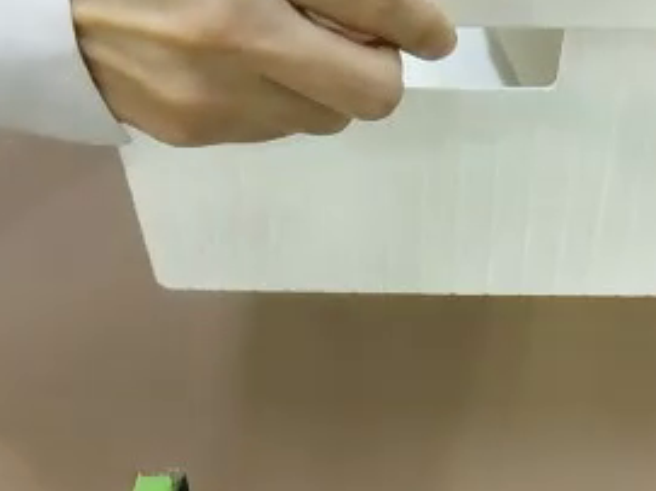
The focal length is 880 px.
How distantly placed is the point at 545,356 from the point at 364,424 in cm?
11.6

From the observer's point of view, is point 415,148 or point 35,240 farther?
point 35,240

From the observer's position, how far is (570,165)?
1.114 feet

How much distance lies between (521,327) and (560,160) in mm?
208

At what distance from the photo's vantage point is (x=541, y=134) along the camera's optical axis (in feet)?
1.079

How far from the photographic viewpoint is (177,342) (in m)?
0.551

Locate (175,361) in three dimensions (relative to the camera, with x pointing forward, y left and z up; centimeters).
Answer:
(54.4, 9.6, -7.3)

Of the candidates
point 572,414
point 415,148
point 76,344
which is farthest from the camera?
point 76,344

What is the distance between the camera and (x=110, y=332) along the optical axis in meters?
0.561

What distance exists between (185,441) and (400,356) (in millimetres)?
140

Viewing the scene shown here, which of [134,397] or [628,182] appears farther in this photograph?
[134,397]

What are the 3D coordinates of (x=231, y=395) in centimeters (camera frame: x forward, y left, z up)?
(52.8, 5.9, -9.1)

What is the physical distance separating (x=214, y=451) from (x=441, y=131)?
10.54 inches

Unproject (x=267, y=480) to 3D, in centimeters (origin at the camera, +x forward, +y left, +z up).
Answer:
(49.6, 3.5, -13.6)

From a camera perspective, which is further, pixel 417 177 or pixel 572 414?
pixel 572 414

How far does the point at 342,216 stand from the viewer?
1.199ft

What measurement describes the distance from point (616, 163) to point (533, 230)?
0.048m

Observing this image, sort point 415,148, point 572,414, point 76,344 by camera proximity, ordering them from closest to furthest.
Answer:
point 415,148 → point 572,414 → point 76,344

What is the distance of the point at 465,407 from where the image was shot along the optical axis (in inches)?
19.82

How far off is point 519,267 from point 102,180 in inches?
14.09

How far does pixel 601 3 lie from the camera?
0.930 feet

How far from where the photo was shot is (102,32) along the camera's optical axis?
0.219 m

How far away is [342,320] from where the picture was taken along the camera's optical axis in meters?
0.544
